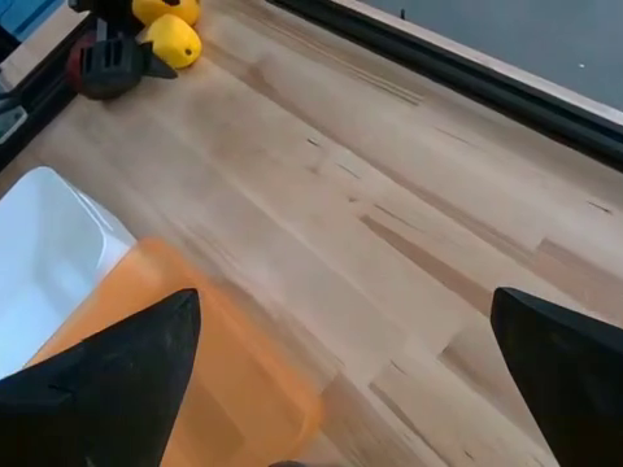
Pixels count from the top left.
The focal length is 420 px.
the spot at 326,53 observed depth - 42.1cm
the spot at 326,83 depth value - 40.6cm
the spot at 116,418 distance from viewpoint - 6.9cm
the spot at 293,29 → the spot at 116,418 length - 45.4cm
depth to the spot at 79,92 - 47.8cm
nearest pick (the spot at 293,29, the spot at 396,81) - the spot at 396,81
